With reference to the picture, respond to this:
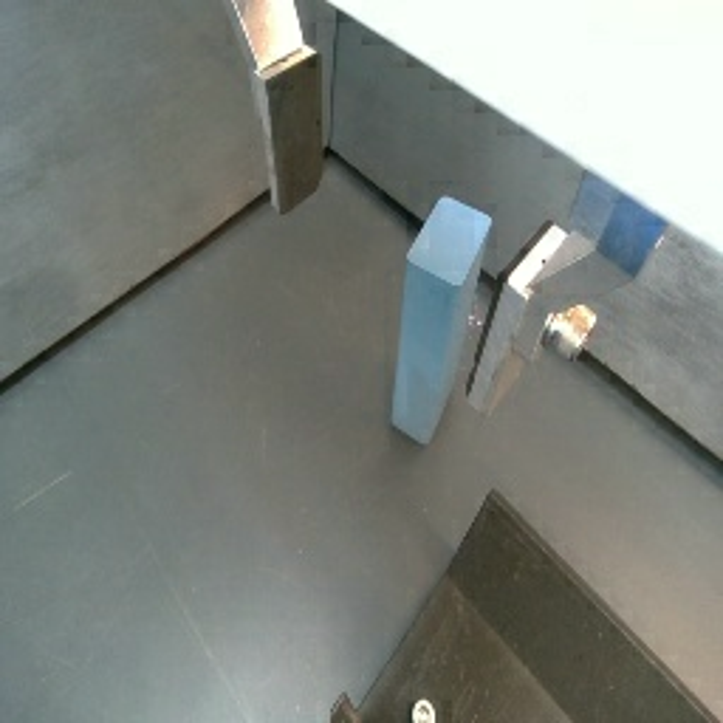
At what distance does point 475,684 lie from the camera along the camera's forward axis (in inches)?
7.83

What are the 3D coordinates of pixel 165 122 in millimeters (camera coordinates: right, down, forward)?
(-136, -131, 317)

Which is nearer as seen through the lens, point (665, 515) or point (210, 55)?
point (665, 515)

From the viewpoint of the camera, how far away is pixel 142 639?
21.3 cm

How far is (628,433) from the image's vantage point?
267mm

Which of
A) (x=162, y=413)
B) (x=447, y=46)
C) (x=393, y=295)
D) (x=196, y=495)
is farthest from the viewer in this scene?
(x=393, y=295)

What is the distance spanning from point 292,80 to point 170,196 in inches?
8.58

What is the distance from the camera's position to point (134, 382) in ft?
0.93

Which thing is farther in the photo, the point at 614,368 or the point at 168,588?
the point at 614,368

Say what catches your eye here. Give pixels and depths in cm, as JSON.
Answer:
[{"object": "dark floor", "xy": [170, 509], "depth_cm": 24.3}]

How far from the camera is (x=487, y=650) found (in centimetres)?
20.5

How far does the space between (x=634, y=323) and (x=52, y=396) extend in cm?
36.5

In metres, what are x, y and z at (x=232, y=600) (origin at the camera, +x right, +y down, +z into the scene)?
(-0.060, 0.089, 0.222)

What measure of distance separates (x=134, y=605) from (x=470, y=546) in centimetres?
16.8

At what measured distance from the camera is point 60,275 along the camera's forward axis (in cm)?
28.8

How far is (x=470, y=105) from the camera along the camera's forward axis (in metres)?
0.33

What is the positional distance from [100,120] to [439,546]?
0.30m

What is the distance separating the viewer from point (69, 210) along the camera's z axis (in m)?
0.29
